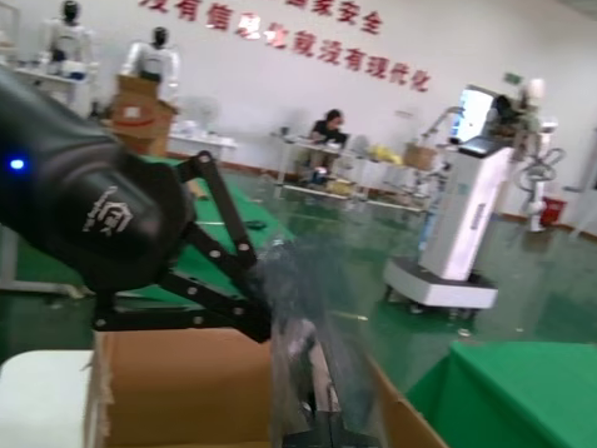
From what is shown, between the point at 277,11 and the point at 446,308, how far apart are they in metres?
4.164

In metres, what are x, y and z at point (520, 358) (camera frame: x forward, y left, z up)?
(1.142, -0.525, -0.319)

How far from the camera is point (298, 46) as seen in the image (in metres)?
6.020

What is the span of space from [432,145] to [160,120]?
4431mm

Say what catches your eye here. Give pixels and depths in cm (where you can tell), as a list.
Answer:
- box [187,406]: 56.7 cm
- bag [317,356]

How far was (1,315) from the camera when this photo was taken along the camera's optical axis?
6.821 feet

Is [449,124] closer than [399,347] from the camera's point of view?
No

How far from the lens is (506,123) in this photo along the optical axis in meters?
3.220

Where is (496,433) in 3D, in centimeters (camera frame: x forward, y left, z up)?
(96.1, -39.7, -42.1)

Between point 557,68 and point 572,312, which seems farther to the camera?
point 557,68

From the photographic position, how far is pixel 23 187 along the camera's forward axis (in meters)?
0.240

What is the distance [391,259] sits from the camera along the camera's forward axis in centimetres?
339.7

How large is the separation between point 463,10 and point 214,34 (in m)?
3.292

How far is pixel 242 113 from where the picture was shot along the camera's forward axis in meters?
6.008

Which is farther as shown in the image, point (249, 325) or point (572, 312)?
point (572, 312)

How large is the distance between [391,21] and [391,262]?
408.0 centimetres

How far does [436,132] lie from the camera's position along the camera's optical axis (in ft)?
22.246

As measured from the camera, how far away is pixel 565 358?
1.214 meters
